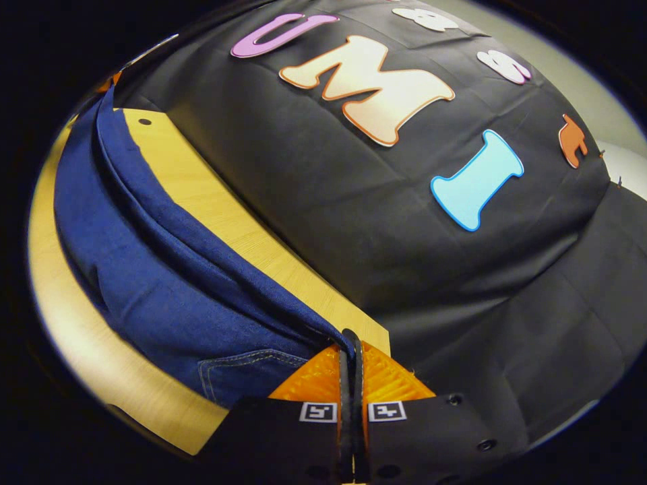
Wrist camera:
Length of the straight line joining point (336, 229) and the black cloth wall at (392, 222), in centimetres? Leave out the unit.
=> 12.2
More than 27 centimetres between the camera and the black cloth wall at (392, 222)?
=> yep
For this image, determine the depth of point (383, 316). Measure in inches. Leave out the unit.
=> 22.9
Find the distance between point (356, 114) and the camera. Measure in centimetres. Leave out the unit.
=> 36.0
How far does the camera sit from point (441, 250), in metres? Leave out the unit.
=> 0.435
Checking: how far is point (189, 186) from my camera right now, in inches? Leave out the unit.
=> 16.4
